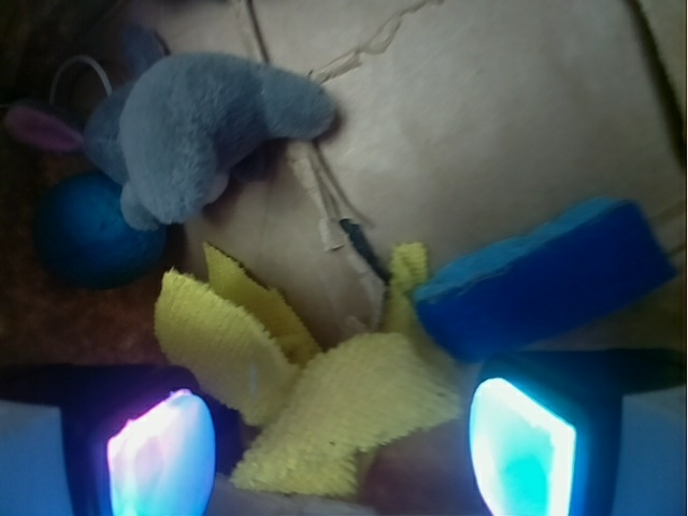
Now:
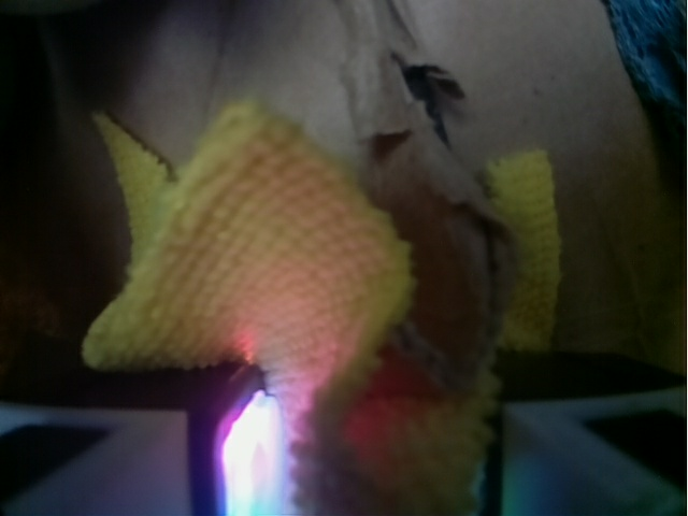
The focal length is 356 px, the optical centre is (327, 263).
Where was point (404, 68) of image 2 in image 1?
[338, 221]
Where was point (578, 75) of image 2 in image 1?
[414, 210]
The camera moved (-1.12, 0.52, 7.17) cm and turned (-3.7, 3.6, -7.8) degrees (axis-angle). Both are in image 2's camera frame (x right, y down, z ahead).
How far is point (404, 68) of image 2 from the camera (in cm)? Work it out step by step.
Same point in image 1: (338, 221)
Lens distortion: small
Without the rotation = (338, 221) rotated by (3.7, -3.6, 7.8) degrees = (323, 198)
Disparity in y = 198 - 68 = 130 px
Pixels from centre = 198 - 263 = -65 px
Depth = (focal length · move down - pixels from centre · move ahead) / disparity = (356 · 0.52 - (-65) · 7.17) / 130 = (185.12 - (-466.05)) / 130 = 651.17 / 130 = 5.0 cm
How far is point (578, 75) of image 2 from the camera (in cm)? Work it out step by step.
Same point in image 1: (414, 210)
Lens distortion: too large to triangulate
Depth by eye ≈ 4.6 cm
